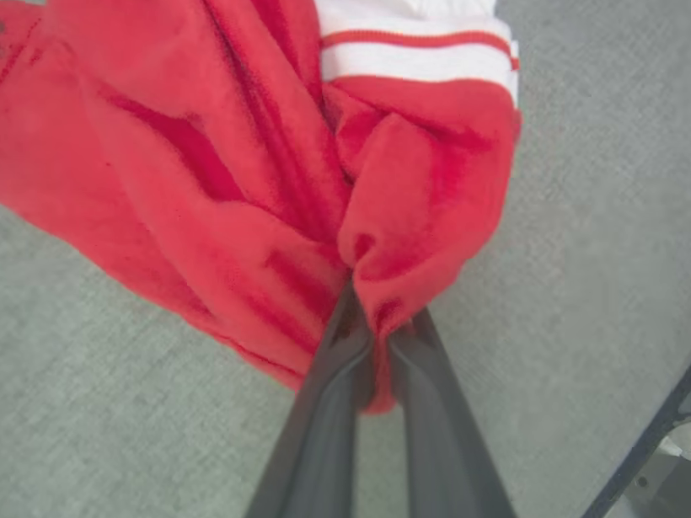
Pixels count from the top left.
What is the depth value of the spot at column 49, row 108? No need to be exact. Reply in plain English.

It's roughly 150 mm from the lens.

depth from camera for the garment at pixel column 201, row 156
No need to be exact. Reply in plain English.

Its depth is about 127 mm.

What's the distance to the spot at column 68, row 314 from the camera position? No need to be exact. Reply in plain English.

The spot at column 68, row 314 sits about 160 mm away.

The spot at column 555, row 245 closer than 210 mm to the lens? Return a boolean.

true

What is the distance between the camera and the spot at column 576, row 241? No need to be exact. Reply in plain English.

Looks like 161 mm.

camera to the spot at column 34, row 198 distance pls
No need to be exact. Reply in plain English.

Approximately 152 mm.

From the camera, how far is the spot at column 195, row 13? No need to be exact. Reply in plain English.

It's 116 mm away.

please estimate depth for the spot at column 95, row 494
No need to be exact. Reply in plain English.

Approximately 150 mm.

